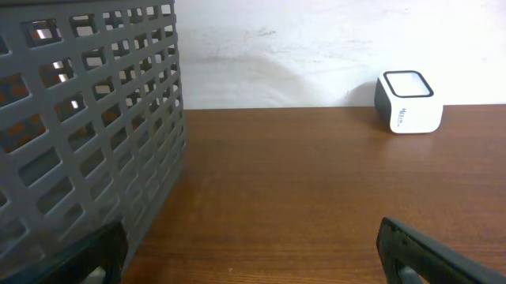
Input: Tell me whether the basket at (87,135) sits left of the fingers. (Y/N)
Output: Y.
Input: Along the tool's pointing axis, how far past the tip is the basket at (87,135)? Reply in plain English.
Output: Measured along the approach axis, the fingertips are short of the basket at (87,135) by 10.5 centimeters.
